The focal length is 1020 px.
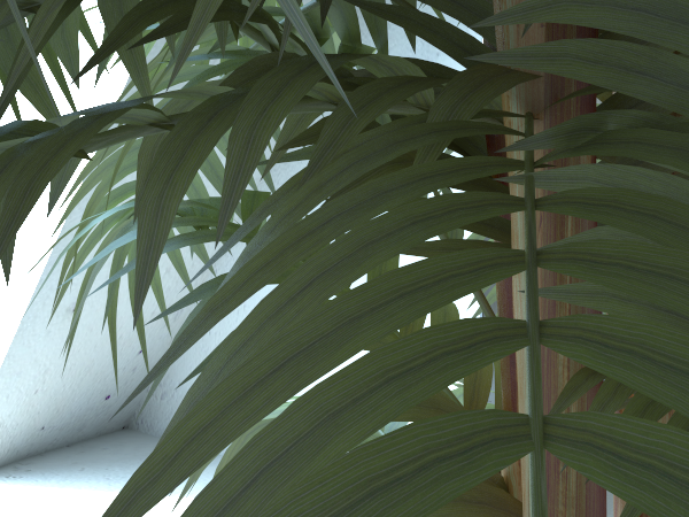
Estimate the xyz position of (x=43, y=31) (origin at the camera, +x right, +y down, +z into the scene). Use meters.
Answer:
(-0.07, -0.05, 0.23)

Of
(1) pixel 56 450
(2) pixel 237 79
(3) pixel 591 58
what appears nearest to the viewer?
(3) pixel 591 58

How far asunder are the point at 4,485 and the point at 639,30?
2.15 metres

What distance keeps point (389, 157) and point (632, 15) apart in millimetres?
66

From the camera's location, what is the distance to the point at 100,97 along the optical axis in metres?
1.76

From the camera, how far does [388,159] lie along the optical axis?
0.81 feet

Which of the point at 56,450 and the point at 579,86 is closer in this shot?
the point at 579,86

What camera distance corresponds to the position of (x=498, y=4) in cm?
30

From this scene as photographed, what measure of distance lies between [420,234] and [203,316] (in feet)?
0.16

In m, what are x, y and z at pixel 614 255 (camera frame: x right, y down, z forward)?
(0.05, 0.00, 0.20)

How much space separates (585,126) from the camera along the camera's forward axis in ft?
0.78

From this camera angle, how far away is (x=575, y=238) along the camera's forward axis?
0.26m

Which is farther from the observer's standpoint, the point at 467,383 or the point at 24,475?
the point at 24,475

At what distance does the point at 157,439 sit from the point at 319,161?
2.27 metres

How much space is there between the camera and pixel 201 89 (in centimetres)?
30

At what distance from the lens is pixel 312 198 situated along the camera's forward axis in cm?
24

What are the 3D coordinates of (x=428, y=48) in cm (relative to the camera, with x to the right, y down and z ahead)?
(15, -38, 183)

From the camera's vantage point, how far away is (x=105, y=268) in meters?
2.03

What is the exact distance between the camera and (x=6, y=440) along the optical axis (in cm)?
224

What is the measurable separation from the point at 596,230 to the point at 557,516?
0.11m

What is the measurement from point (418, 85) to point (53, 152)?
0.10 m

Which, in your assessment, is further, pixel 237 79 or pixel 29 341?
pixel 29 341

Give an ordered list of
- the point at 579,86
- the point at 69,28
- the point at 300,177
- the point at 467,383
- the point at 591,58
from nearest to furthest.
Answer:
the point at 591,58, the point at 300,177, the point at 579,86, the point at 69,28, the point at 467,383
